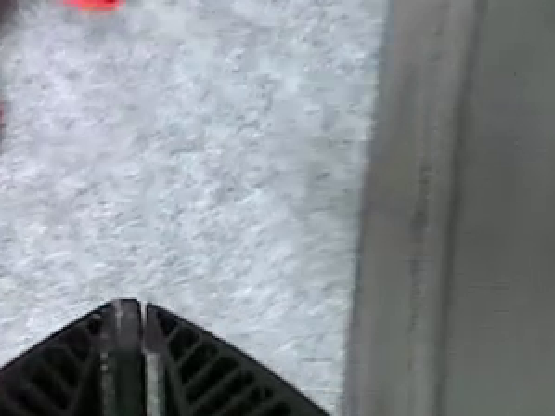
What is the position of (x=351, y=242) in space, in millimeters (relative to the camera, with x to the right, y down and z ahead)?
(16, 8, 191)

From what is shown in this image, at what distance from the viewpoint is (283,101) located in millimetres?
182

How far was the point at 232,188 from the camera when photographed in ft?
0.611

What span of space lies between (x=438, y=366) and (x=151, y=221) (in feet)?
0.239

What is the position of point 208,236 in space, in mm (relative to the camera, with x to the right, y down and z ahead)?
(-15, 6, 189)

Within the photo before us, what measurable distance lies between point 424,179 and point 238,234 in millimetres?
42

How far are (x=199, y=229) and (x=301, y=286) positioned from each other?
27mm

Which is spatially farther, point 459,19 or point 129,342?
point 459,19

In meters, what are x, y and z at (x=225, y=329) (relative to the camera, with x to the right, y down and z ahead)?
(-0.012, 0.028, 0.195)

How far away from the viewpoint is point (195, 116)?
0.182 meters

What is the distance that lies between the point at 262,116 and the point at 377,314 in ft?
0.171

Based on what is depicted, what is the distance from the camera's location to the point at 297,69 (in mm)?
181

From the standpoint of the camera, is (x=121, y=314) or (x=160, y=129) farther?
(x=160, y=129)

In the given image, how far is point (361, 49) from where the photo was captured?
0.180m

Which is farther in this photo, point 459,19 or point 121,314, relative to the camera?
point 459,19

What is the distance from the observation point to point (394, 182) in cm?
18.7

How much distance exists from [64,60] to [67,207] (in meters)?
0.033

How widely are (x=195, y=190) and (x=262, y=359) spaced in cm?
4.3

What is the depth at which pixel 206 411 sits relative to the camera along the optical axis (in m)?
0.106

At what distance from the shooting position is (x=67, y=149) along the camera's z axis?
18.3 centimetres

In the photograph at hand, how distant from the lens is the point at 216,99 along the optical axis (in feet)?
0.595
